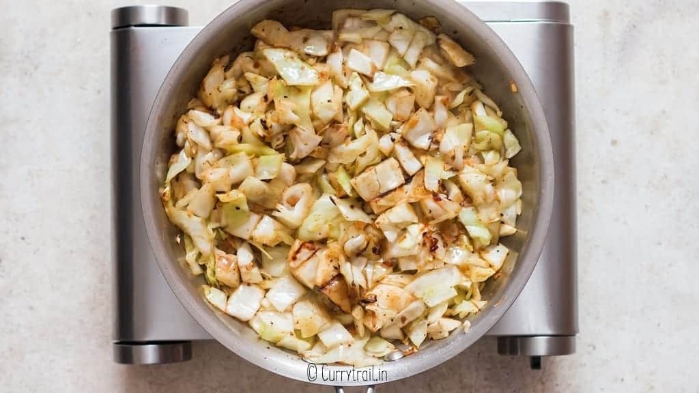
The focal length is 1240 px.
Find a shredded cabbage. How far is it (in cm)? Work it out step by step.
Location: (345, 185)
Endpoints: (191, 102), (498, 269)
Apparent size = √((498 − 191)² + (269 − 102)²) = 349 px
Real size ≈ 22.5 cm
Distance = focal length × real size ÷ apparent size = 1240 × 22.5 ÷ 349 = 79.9 cm
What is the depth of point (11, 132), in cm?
89.2
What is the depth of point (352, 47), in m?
0.810
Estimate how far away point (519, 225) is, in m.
0.800
